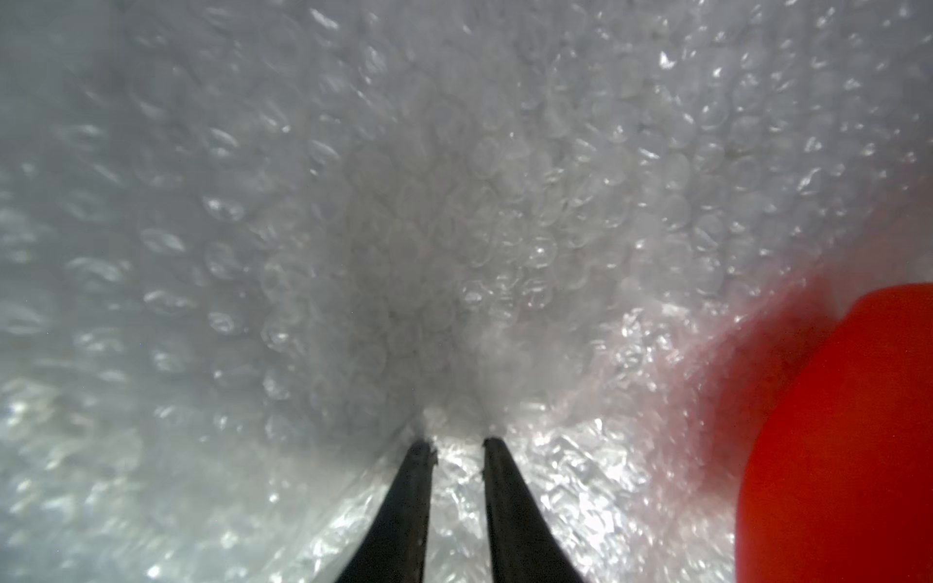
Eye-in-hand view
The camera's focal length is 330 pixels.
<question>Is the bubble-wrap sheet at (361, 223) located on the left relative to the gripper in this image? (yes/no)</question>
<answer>Yes.</answer>
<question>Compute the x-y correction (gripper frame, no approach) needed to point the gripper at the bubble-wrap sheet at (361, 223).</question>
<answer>Left by 24 mm and up by 63 mm.</answer>
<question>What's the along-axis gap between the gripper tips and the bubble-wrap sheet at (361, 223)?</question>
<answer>About 14 mm.</answer>
